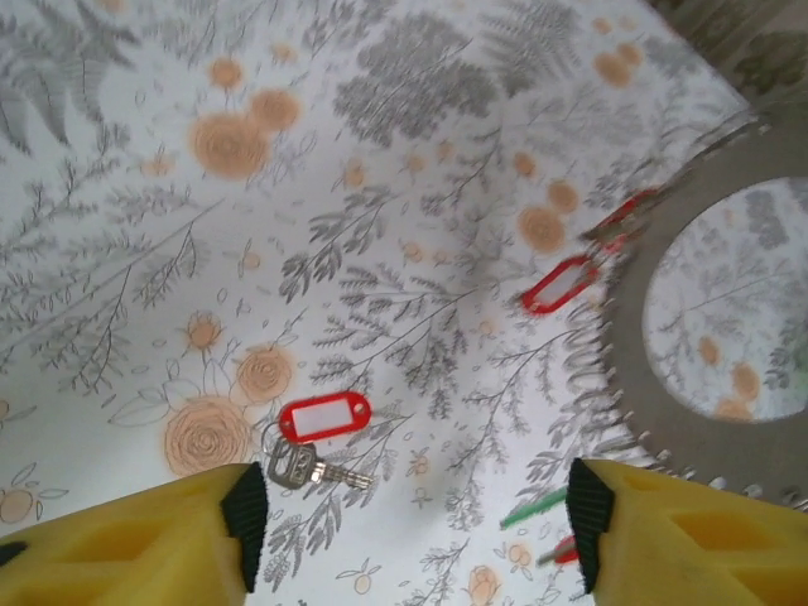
If a tool sweeps the red tag near [323, 415] rightward in the camera image, does the red tag near [323, 415] get closer to the green key near [533, 508]?
Answer:
Yes
Rotate this image 180 degrees: would the green key near [533, 508] then appear higher than the red tag near [323, 415]?
Answer:
Yes
Which direction, left or right from the camera's perspective, does the red tag near [323, 415] travel if someone pushes it directly toward the green key near [533, 508]?
Answer:
Right
